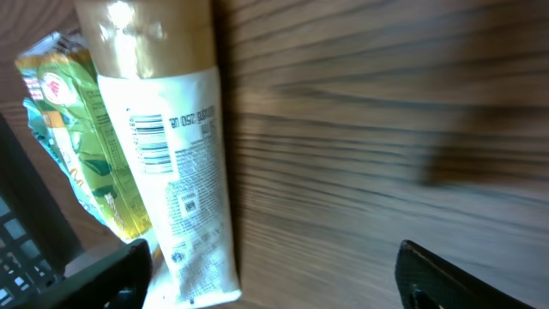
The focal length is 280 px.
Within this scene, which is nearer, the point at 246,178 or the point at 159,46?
the point at 159,46

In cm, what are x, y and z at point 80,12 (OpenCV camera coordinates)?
(-6.7, -5.0, 9.7)

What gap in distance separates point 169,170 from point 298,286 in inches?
4.64

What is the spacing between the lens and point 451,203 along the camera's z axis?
105 millimetres

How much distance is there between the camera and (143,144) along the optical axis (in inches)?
4.31

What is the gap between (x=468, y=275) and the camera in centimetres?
6.8

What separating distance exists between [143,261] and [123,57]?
7.0 cm

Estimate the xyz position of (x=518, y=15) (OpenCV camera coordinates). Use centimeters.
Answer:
(6.5, -3.6, 7.3)

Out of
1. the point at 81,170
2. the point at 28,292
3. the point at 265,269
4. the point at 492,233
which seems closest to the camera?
the point at 492,233

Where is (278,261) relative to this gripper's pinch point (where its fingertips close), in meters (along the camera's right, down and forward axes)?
(0.004, 0.034, 0.083)

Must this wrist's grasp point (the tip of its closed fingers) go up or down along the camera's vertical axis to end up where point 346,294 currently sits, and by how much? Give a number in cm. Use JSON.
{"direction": "down", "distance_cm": 4.6}

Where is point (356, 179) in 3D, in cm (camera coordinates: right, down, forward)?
(3.7, 1.2, 12.1)

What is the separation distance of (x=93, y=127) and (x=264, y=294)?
160 millimetres

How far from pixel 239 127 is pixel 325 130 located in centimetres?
4.7

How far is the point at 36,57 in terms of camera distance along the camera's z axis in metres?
0.132

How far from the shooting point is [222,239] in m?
0.155

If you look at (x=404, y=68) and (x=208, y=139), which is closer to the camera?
(x=404, y=68)

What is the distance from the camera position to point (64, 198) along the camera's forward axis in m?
0.366

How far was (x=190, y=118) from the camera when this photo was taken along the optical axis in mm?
108

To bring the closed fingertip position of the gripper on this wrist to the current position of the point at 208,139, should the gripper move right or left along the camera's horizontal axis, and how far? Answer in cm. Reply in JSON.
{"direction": "left", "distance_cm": 2.7}

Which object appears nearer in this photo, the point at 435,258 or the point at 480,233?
the point at 435,258

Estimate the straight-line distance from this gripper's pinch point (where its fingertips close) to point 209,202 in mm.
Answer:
49

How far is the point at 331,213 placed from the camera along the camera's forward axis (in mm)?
137

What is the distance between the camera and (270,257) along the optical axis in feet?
0.592

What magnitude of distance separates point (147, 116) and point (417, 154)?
101mm

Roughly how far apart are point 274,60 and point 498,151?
3.40 inches

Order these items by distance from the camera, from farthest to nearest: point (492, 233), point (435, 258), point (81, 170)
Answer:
point (81, 170) > point (492, 233) > point (435, 258)
